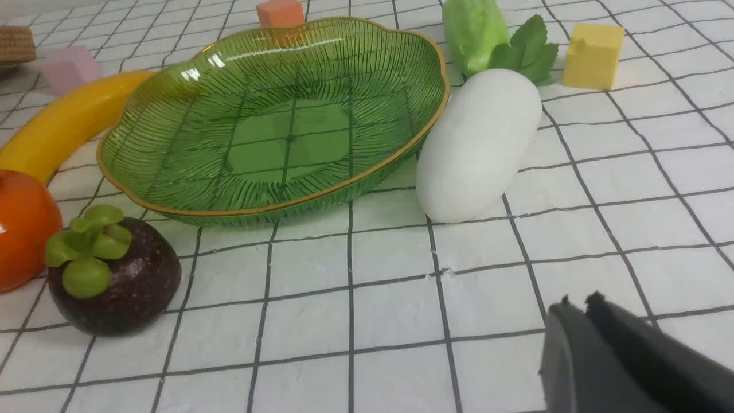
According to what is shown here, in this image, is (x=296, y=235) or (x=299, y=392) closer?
(x=299, y=392)

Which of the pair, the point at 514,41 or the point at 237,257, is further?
the point at 514,41

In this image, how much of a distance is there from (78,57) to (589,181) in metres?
0.48

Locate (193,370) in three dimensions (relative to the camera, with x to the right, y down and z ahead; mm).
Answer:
(-93, 78, 263)

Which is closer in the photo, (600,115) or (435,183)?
(435,183)

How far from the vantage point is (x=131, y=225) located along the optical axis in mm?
271

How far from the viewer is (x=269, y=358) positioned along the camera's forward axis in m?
0.26

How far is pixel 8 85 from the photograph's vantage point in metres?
0.56

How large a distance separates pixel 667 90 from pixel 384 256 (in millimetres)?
246

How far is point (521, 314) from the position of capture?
0.842 feet

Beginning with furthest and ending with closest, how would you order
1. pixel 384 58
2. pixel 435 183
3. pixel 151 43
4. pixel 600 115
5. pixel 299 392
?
pixel 151 43 → pixel 384 58 → pixel 600 115 → pixel 435 183 → pixel 299 392

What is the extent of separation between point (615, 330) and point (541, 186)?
0.24m

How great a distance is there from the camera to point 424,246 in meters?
0.30

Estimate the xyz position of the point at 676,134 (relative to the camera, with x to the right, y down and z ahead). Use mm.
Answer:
(193, -53, 338)

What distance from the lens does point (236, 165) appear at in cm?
38.8

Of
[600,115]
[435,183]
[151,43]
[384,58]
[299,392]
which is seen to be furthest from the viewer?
[151,43]

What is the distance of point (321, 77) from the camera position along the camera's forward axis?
0.46 meters

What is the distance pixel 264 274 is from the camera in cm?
30.2

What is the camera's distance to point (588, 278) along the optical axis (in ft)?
0.87

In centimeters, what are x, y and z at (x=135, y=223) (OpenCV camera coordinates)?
(-12.7, 0.4, 27.4)

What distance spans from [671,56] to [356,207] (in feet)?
0.92

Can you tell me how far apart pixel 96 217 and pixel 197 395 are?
103 millimetres

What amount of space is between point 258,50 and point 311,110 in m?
0.08
